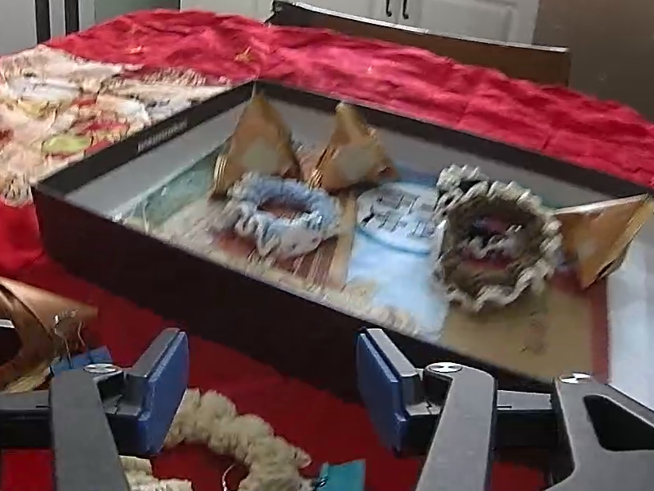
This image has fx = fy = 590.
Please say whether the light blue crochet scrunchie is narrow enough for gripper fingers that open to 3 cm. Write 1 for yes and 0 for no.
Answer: 0
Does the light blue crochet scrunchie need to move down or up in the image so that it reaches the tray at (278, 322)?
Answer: down
